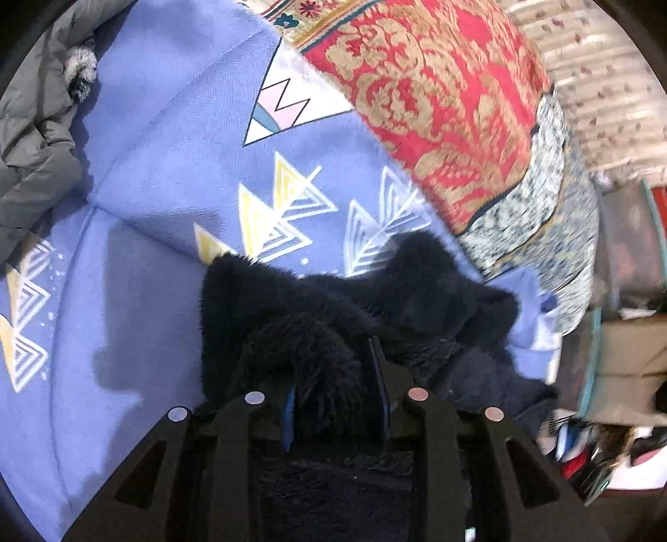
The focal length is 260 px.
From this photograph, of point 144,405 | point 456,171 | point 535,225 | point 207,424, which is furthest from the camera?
point 535,225

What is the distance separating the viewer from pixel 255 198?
0.170 metres

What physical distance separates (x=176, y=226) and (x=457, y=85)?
0.842ft

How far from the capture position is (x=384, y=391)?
81mm

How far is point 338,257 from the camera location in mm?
218

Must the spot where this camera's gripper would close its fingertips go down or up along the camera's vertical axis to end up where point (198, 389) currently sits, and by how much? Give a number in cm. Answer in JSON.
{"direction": "down", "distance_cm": 4.3}

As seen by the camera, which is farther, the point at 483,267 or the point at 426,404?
the point at 483,267

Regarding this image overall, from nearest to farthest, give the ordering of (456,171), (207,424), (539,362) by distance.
(207,424)
(456,171)
(539,362)

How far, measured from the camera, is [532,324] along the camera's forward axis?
0.318 meters

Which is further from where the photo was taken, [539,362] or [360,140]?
[539,362]

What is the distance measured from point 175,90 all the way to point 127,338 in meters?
0.178

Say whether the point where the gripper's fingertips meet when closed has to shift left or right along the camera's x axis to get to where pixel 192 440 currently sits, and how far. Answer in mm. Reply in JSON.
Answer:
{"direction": "left", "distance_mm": 41}

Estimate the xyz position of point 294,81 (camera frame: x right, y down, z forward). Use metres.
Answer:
(-0.028, -0.145, 0.141)

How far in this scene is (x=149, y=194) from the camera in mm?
135

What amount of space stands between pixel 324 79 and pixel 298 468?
23.3 cm

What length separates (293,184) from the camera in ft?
0.583

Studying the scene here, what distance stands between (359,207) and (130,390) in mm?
230

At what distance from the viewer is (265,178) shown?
0.168 m

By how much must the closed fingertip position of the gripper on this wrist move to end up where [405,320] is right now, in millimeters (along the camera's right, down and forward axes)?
(57, -5, 68)

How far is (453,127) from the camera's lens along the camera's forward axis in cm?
17.3

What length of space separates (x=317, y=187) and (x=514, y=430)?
0.189 metres

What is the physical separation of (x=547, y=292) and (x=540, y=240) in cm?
13.4

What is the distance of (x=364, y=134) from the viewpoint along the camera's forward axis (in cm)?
17.3

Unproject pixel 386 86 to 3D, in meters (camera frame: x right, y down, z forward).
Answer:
(0.039, -0.148, 0.148)

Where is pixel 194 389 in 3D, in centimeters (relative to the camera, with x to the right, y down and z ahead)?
(-10.1, 7.7, 15.5)

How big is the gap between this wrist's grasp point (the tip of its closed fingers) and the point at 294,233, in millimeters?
102
